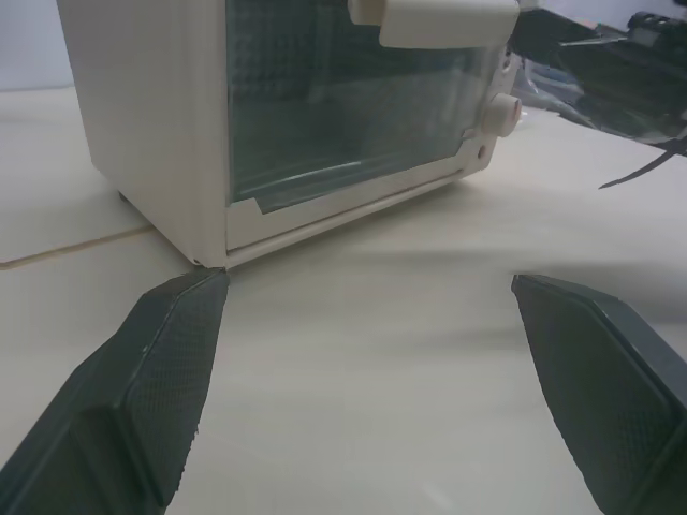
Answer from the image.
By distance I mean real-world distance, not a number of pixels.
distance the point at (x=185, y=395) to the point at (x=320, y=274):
20.9 centimetres
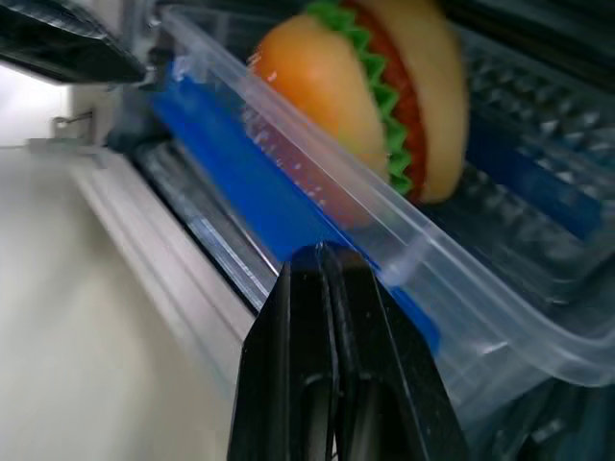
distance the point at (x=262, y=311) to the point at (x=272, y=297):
0.3 centimetres
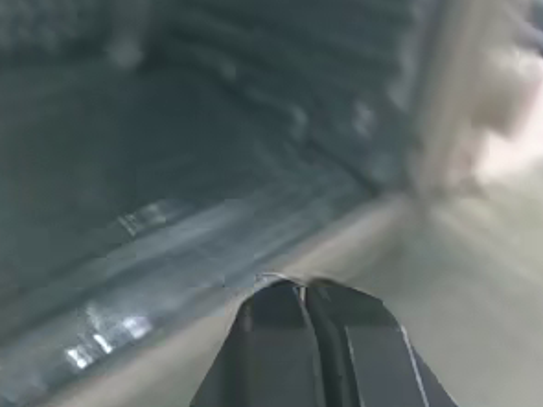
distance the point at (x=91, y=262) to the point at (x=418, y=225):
17.0 centimetres
